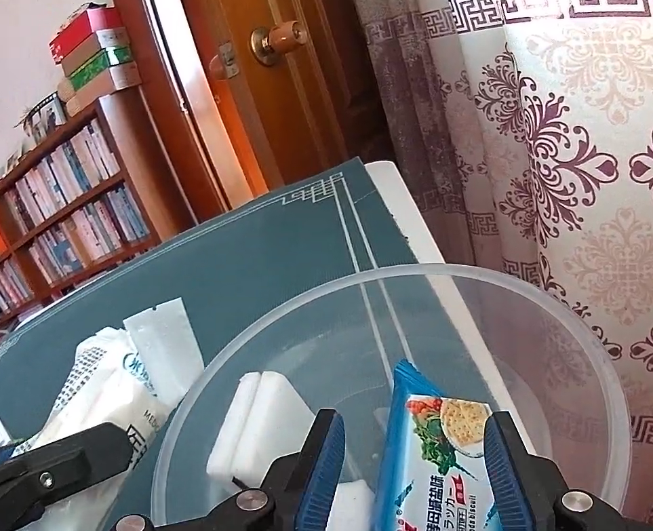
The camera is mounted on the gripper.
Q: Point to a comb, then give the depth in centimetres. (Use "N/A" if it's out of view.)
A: N/A
